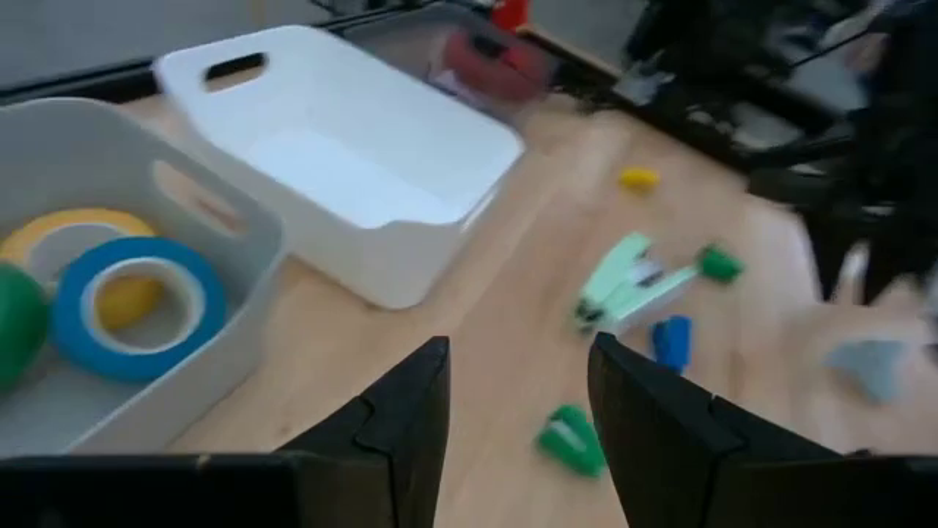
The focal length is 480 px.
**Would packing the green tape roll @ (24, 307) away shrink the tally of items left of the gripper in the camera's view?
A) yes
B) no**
A) yes

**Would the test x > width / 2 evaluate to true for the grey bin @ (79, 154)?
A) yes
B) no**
B) no

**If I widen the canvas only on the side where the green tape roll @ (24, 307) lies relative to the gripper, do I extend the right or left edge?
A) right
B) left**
B) left

